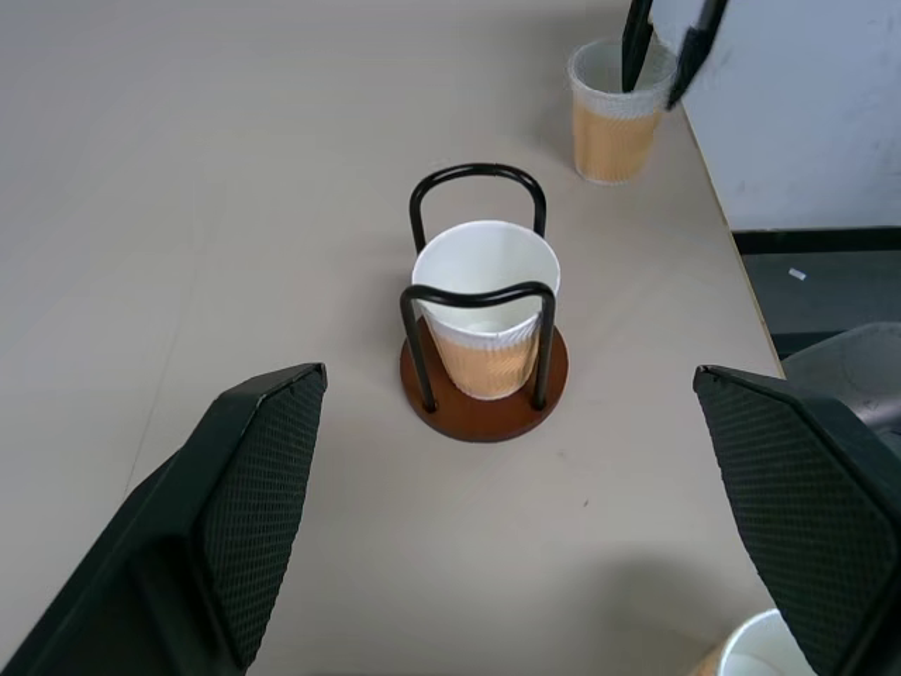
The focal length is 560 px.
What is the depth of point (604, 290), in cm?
37.6
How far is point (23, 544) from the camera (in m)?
0.32
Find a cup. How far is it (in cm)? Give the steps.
Position in the image: (614, 123)
Endpoints: (573, 111), (660, 111)
Span in the image = 660 - 573 = 87 px
Real span ≈ 5.9 cm
Distance = focal length * real span / span in the image = 560 * 5.9 / 87 = 38.0 cm
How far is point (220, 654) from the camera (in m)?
0.07
